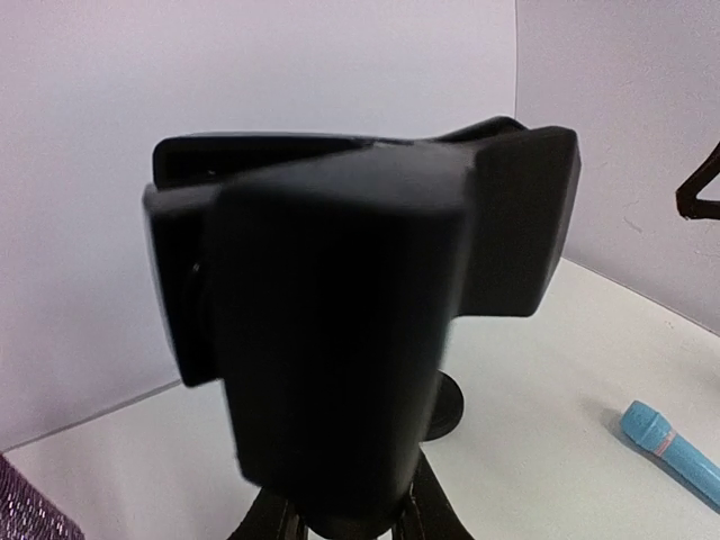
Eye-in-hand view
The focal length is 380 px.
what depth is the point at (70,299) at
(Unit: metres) About 0.387 m.
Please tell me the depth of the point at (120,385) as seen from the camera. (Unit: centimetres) Looks like 46.6 cm.
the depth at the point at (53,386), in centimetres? Somewhere near 40.1 cm.
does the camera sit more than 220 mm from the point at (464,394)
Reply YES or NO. YES
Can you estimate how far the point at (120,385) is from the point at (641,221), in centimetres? Best guess: 92.7 cm.
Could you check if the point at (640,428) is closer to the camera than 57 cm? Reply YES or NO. YES
